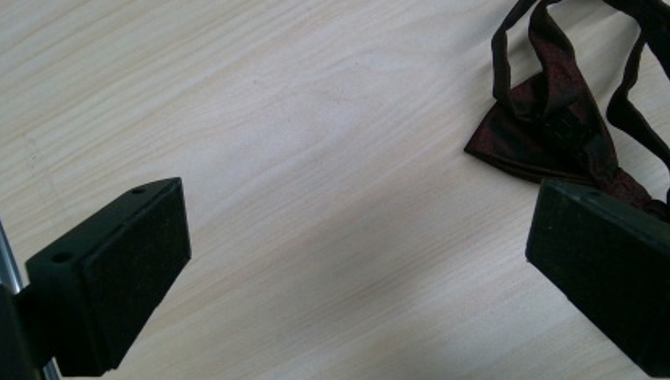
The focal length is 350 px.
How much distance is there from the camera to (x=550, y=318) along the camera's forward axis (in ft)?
0.49

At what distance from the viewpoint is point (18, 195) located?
0.607ft

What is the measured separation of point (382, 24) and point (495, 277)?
0.432ft

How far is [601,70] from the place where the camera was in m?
0.16

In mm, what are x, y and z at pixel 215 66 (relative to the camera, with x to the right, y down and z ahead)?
(-63, -64, 181)

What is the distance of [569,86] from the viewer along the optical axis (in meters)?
0.14

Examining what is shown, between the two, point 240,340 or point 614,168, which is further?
point 240,340

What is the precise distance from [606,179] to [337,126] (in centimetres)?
11.4

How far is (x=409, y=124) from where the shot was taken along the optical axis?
6.55 inches

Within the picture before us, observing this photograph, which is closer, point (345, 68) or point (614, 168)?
point (614, 168)

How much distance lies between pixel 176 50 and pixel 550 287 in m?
0.22

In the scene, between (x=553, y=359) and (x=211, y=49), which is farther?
(x=211, y=49)

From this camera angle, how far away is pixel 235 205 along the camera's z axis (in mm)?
171

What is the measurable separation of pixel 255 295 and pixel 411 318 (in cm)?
7.3

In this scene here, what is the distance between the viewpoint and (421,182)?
163 millimetres

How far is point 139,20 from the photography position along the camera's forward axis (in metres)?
0.19

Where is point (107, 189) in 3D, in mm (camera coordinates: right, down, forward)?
(-118, 0, 180)

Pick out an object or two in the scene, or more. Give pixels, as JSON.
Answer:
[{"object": "bow tie", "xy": [556, 131]}]
